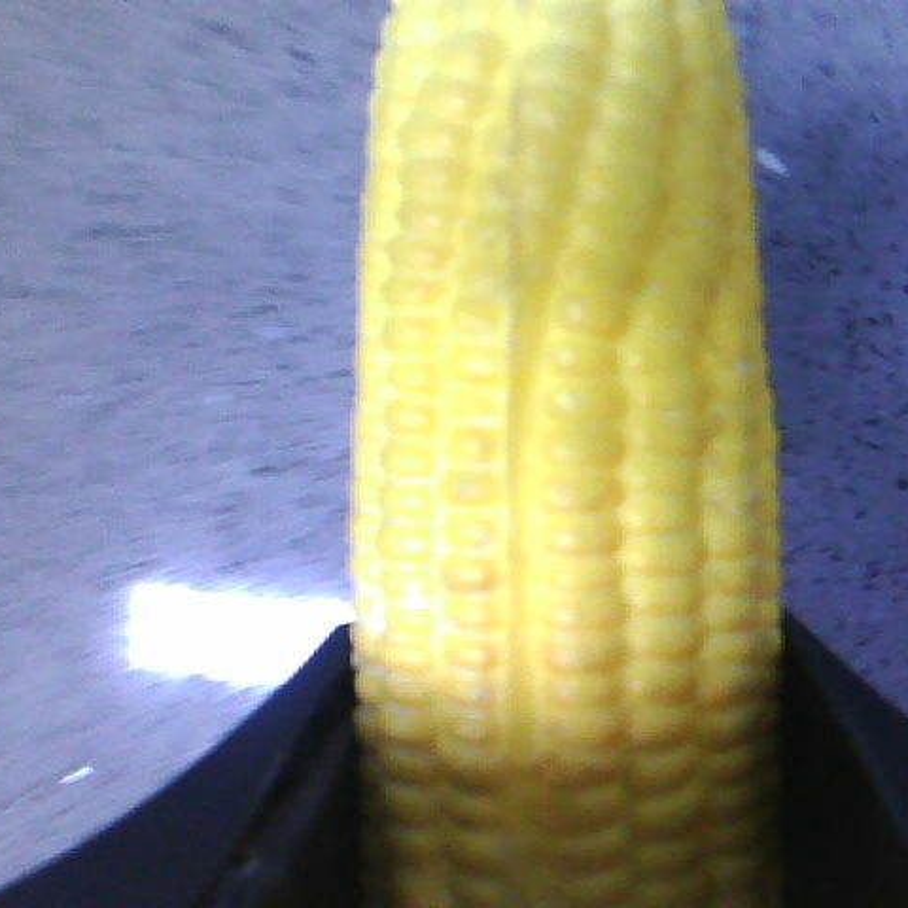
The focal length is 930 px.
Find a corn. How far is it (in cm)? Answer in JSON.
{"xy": [564, 528], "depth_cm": 8.2}
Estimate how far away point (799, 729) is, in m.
0.087
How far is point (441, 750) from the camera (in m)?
0.085
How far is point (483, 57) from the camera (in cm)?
8.6
